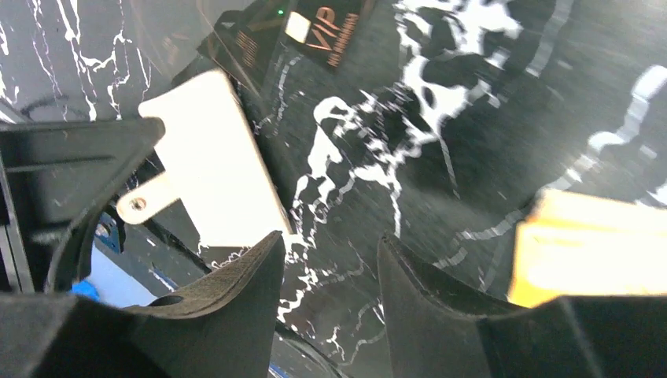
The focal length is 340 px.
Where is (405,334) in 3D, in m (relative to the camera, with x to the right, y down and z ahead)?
(0.019, 0.038, 0.091)

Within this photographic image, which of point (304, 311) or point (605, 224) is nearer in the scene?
point (605, 224)

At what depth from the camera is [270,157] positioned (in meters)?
0.208

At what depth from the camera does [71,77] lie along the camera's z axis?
269 millimetres

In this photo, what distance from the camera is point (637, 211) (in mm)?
128

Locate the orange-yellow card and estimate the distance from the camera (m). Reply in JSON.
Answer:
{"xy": [590, 252], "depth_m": 0.135}

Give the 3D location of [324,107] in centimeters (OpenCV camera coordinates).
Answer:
(-0.5, -4.3, 17.3)

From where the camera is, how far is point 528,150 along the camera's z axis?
0.452 feet

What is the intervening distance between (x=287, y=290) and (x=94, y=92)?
0.712ft

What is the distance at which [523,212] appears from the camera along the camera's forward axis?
0.152 meters

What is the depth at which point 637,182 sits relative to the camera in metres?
0.126

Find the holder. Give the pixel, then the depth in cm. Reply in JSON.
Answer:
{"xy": [212, 165], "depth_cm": 21.6}

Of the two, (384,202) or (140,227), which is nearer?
(384,202)

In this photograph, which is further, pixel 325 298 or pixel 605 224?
pixel 325 298

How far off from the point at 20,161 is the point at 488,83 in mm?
240

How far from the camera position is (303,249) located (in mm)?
239

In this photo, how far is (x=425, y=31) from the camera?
134mm

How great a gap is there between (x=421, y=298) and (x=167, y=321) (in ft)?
0.171

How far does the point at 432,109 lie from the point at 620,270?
0.322 ft
